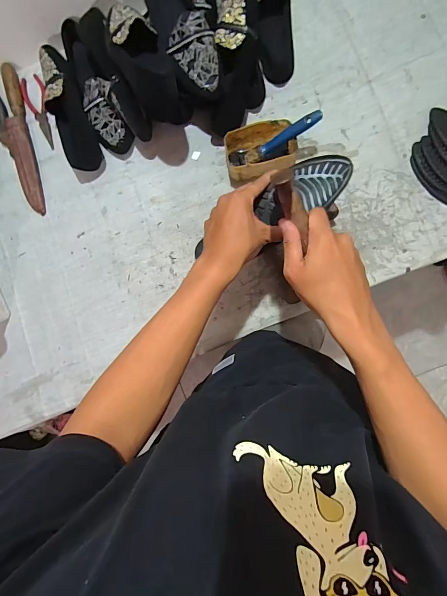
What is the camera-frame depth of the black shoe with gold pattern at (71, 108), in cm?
64.7
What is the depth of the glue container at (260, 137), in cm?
61.6
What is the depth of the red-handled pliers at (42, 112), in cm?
68.8
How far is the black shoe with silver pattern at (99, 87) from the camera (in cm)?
63.7
